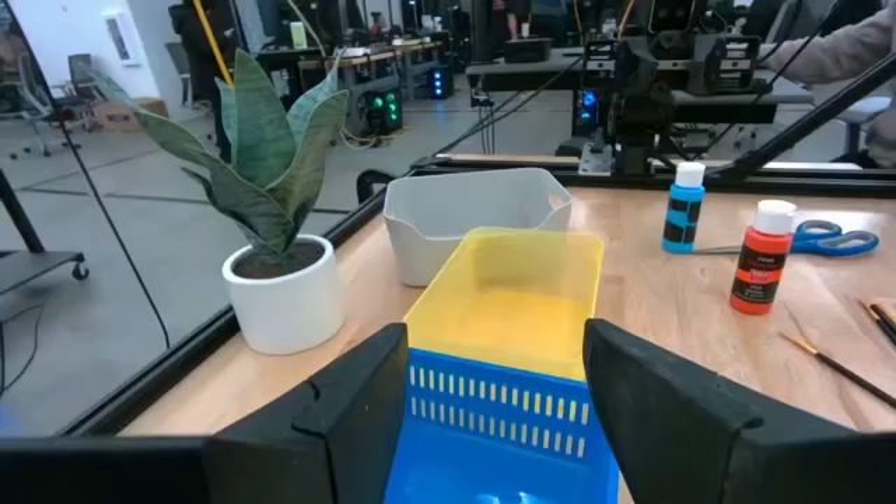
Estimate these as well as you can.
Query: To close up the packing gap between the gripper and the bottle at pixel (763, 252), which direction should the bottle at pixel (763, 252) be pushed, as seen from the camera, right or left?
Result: left
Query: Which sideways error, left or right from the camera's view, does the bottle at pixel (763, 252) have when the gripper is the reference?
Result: right
